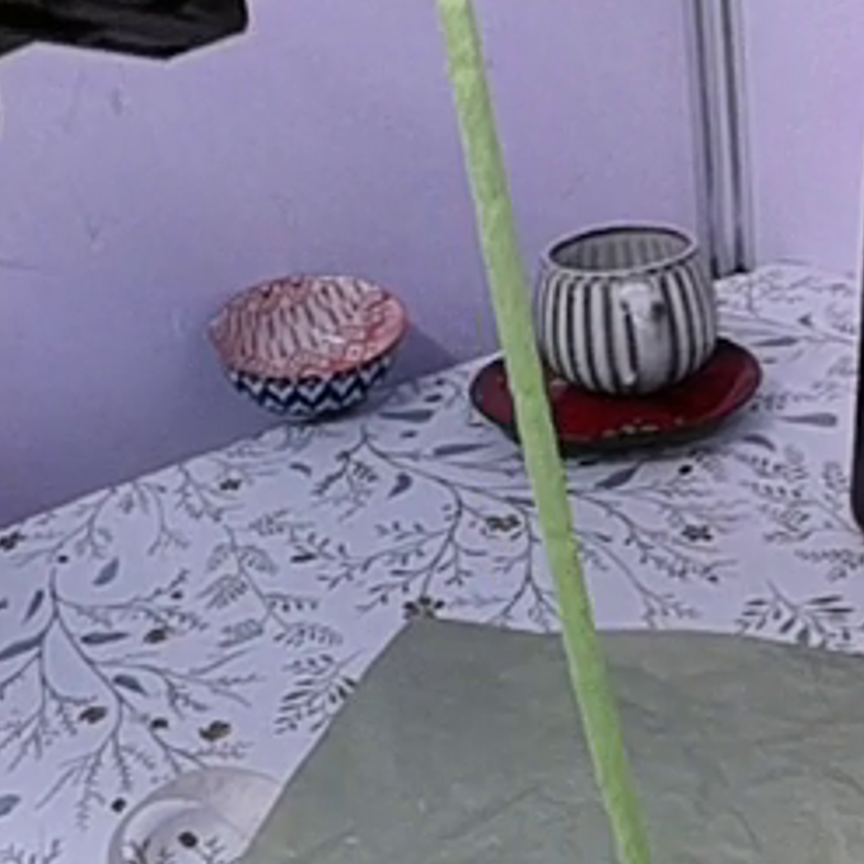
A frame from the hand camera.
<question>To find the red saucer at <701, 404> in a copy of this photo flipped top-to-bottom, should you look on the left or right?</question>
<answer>right</answer>
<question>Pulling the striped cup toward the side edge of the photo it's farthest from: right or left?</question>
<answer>left</answer>
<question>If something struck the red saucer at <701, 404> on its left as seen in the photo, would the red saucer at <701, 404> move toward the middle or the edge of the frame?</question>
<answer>the edge</answer>
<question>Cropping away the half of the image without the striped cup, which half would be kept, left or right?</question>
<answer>right</answer>
